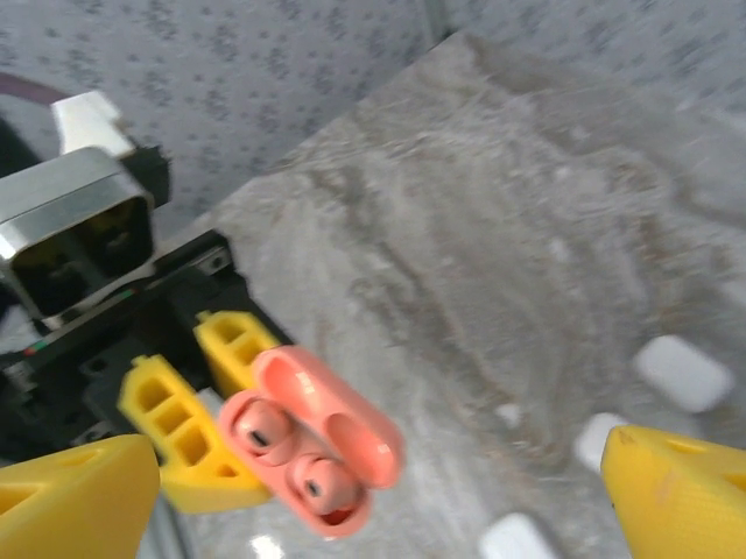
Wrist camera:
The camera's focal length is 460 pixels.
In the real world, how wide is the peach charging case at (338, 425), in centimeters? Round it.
My estimate is 5 cm.

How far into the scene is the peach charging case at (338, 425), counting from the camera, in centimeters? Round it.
Somewhere near 15 cm.

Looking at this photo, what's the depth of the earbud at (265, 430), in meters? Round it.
Around 0.14 m.

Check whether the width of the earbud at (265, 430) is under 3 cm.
yep

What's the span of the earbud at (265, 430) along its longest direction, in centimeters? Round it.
Roughly 2 cm.

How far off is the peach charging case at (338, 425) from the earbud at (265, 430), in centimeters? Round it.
It comes to 2 cm.

